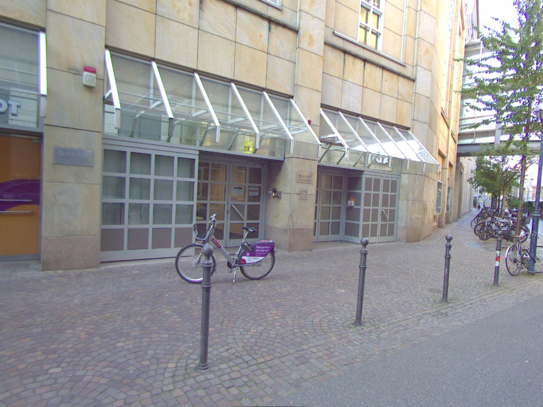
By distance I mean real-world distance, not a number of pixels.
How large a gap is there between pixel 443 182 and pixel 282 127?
1490 cm

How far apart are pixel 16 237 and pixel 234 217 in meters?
4.65

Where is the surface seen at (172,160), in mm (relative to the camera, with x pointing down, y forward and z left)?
(-877, 7147, 2102)

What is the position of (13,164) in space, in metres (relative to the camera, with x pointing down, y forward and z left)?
(-0.69, 6.18, 4.73)

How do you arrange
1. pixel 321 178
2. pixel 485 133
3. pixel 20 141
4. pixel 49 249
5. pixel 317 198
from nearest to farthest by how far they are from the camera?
pixel 49 249 < pixel 20 141 < pixel 317 198 < pixel 321 178 < pixel 485 133

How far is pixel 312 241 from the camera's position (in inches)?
413

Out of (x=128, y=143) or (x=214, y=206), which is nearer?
(x=128, y=143)

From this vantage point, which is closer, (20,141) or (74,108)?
(74,108)

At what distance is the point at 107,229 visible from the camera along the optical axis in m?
6.57

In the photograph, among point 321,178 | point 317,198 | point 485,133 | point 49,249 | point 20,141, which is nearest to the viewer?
point 49,249

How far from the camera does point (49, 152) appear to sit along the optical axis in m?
5.56

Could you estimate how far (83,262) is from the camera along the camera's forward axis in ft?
19.5

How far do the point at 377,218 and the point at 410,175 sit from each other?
1952 millimetres

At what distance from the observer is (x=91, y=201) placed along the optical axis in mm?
5970

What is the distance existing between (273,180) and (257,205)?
0.81 meters

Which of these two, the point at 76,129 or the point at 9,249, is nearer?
the point at 76,129

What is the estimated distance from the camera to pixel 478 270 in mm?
7560

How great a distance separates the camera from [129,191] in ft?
22.3

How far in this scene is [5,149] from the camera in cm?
609

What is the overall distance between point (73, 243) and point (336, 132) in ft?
22.2

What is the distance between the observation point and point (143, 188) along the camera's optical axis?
6995 millimetres

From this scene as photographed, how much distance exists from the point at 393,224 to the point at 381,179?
1.73 metres

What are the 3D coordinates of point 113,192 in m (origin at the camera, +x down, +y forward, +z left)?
(-0.20, 6.70, 3.15)
